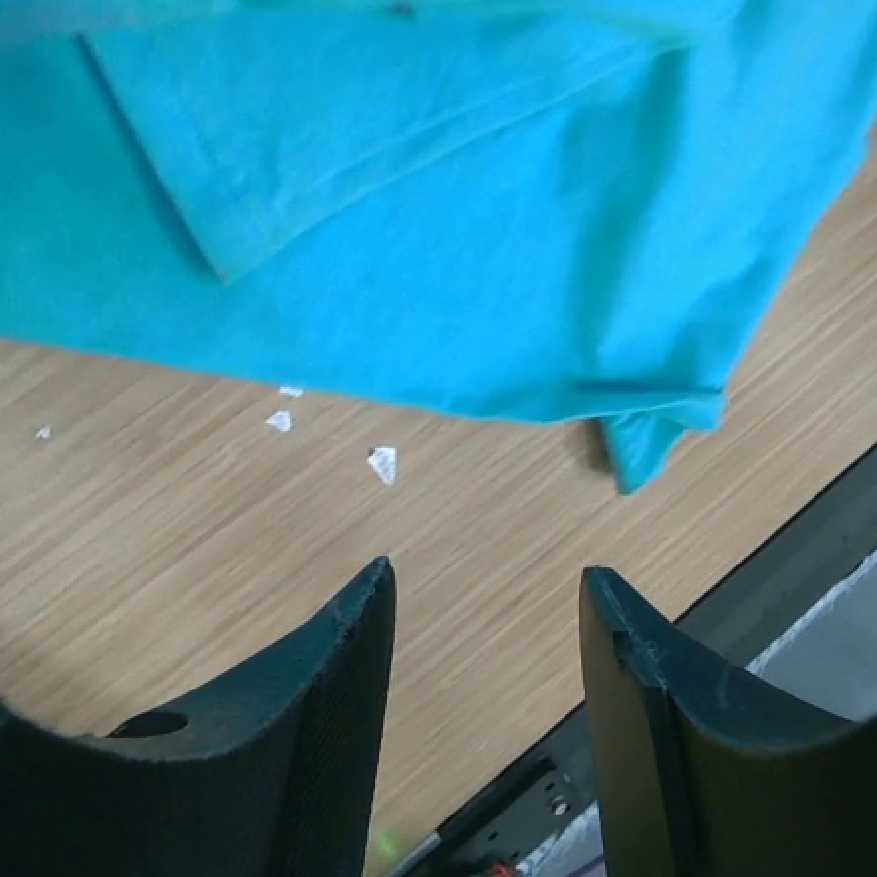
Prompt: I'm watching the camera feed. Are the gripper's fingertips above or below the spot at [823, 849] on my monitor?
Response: above

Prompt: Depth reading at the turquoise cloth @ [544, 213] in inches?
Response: 9.1

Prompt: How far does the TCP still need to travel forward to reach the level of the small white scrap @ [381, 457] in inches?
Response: 3.4

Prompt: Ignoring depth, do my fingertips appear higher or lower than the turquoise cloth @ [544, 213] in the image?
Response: lower

